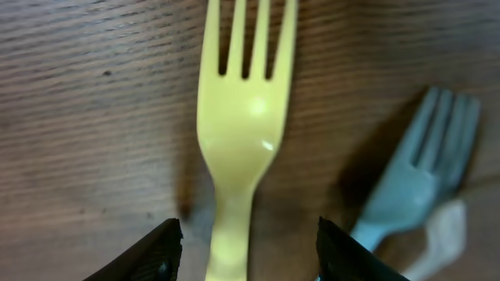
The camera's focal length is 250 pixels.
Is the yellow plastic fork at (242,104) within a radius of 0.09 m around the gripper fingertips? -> yes
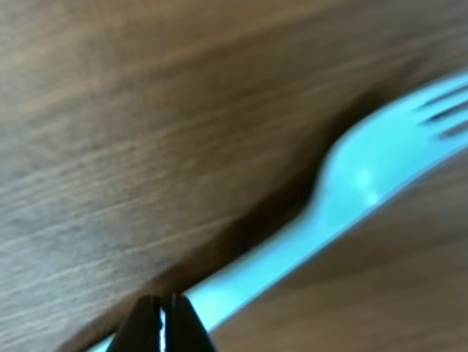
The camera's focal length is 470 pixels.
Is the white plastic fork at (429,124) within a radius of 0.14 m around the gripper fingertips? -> yes
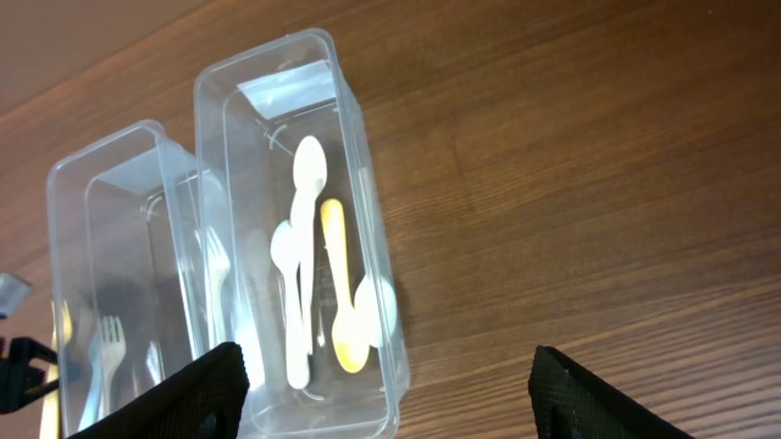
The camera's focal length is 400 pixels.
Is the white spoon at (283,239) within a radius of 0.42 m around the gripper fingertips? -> yes
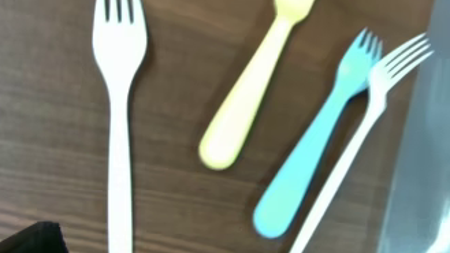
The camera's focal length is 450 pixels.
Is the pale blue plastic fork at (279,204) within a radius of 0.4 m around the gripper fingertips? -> yes
